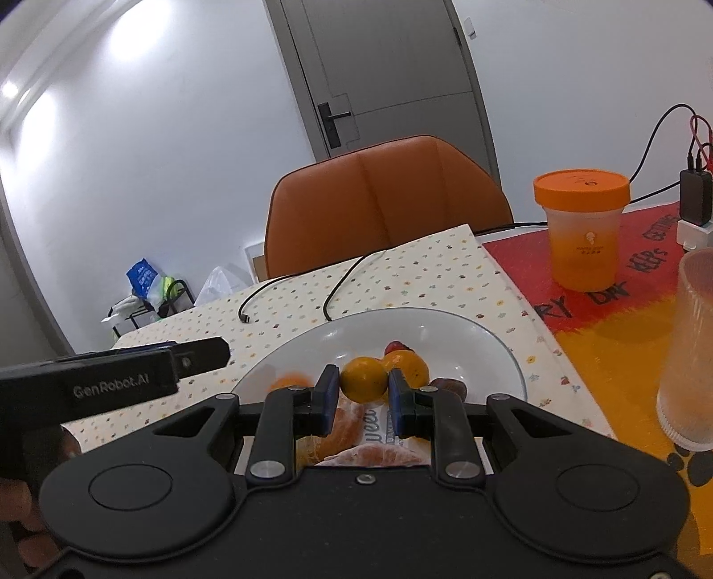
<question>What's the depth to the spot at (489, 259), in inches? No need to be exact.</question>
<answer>15 inches</answer>
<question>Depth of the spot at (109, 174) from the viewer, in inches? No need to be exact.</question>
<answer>58 inches</answer>
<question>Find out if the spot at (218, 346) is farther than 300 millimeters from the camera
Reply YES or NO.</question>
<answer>NO</answer>
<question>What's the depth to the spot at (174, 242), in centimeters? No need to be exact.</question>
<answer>170 centimeters</answer>
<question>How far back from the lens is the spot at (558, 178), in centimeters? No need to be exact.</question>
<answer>27 centimeters</answer>
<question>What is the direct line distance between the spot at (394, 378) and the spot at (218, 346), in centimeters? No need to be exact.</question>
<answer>9 centimeters</answer>
